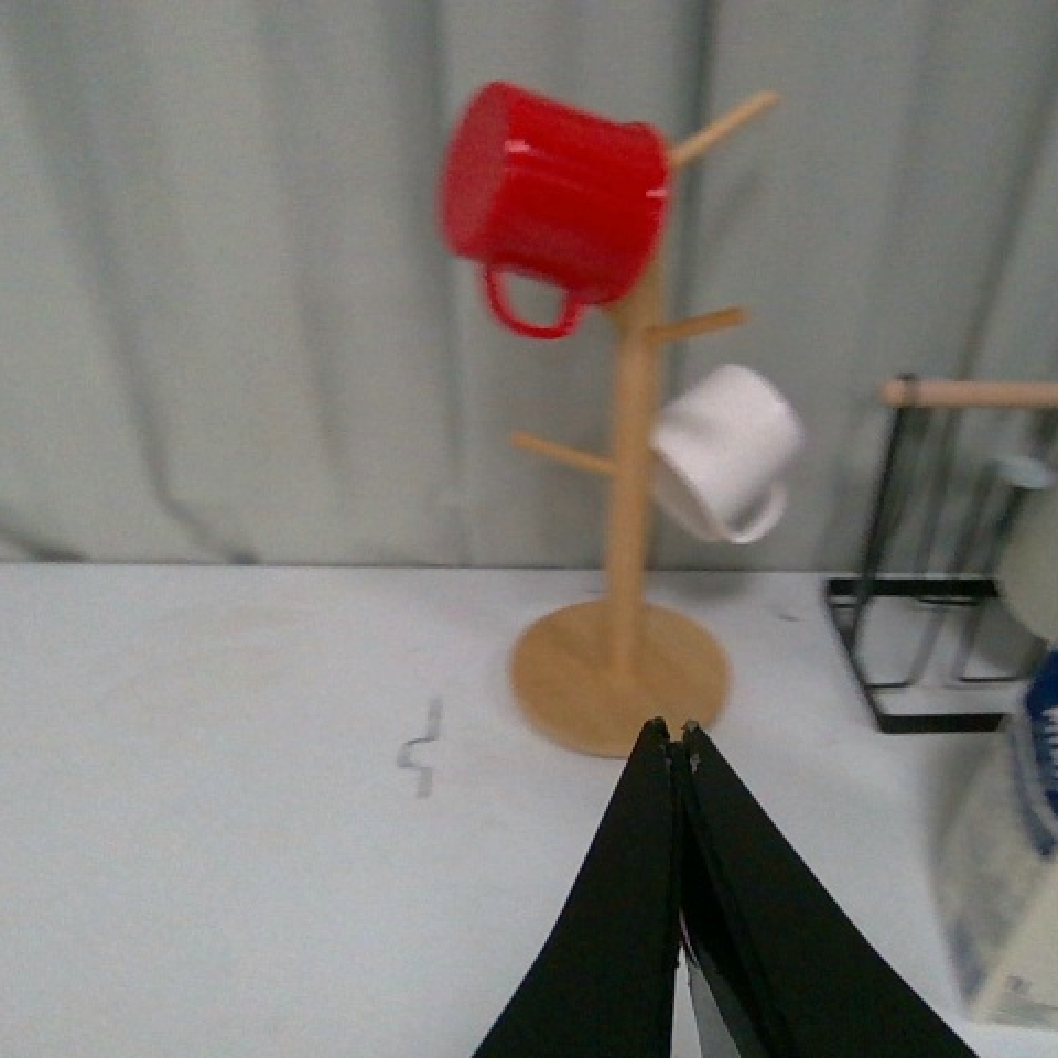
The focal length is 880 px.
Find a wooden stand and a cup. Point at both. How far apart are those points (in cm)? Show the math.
Wooden stand: at (611, 662), depth ≈ 49.4 cm
Cup: at (554, 192), depth ≈ 32.3 cm
Offset in the image plane ≈ 19.8 cm
Depth offset = 49.4 − 32.3 = 17.1 cm
Total distance = √(offset in the image plane² + depth offset²) = √(19.8² + 17.1²) = 26.2 cm
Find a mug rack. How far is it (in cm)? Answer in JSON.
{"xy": [944, 578], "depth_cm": 58.4}
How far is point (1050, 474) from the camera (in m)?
0.400
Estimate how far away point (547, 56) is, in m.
0.404
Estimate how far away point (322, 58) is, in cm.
40.5
